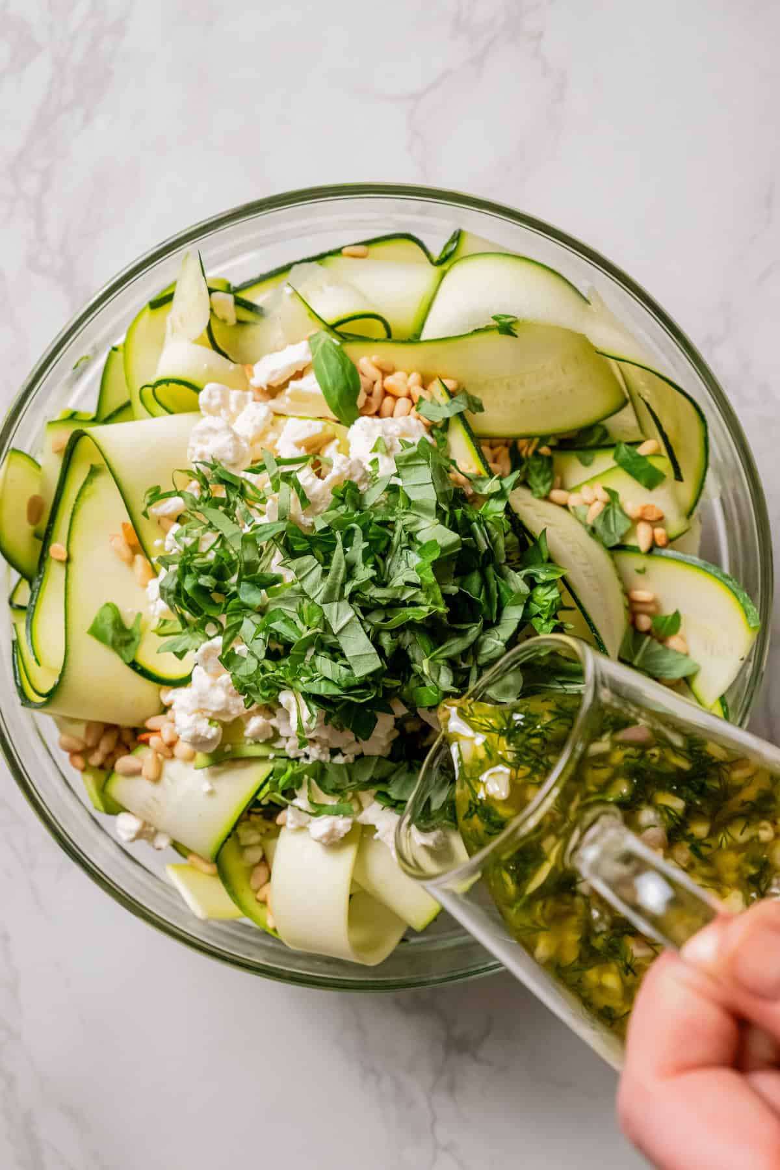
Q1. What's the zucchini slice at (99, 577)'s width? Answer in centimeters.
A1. 3.6

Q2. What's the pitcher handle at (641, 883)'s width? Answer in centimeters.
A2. 1.7

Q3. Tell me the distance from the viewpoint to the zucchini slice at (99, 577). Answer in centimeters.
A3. 53.7

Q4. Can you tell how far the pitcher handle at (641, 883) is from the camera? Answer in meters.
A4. 0.389

